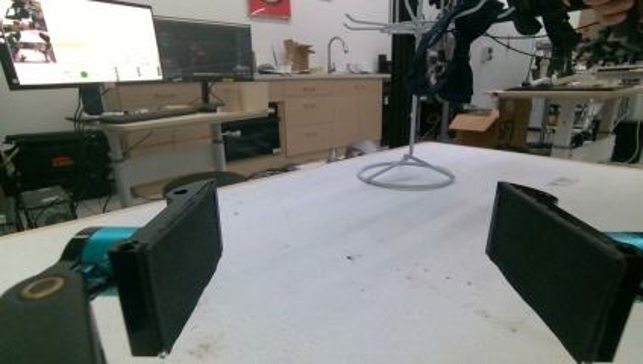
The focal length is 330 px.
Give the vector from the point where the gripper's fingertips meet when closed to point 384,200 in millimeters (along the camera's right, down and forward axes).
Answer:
(63, 17, 270)

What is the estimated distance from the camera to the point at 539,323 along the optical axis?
0.185 m

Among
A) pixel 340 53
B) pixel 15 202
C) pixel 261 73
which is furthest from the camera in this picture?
pixel 340 53

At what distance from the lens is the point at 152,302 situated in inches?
2.49

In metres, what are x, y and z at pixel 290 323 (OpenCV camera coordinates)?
(-0.017, 0.083, 0.189)

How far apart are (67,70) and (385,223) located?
1.602 metres

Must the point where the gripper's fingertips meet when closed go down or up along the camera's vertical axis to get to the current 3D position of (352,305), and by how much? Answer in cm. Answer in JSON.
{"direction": "down", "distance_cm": 7.1}

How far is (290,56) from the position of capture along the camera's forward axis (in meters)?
3.120

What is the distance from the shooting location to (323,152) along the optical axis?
3.339 metres

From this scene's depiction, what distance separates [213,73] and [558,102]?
1922mm

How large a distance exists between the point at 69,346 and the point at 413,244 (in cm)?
26.1

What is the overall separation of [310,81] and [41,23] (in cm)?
208.8

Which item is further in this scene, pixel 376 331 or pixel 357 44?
pixel 357 44

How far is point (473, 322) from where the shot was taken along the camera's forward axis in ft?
0.611

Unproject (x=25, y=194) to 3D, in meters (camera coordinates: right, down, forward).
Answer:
(-1.290, 0.063, 1.422)

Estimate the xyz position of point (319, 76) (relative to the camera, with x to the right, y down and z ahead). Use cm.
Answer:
(-1.3, -97.6, 308.9)

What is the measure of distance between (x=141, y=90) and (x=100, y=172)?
64.6cm

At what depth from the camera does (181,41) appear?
1756 millimetres

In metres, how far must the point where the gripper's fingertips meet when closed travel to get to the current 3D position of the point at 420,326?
0.114

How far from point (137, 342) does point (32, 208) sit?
1.645 meters

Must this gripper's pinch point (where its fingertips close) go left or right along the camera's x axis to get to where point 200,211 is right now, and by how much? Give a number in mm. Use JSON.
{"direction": "left", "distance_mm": 42}

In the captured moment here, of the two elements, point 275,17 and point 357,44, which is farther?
point 357,44

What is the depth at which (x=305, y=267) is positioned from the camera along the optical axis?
24.7 cm

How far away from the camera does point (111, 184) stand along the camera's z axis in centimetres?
235.1

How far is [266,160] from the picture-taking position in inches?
118.22

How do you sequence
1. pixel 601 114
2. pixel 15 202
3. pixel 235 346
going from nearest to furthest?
pixel 235 346, pixel 15 202, pixel 601 114

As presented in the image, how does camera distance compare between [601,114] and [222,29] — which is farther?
[601,114]
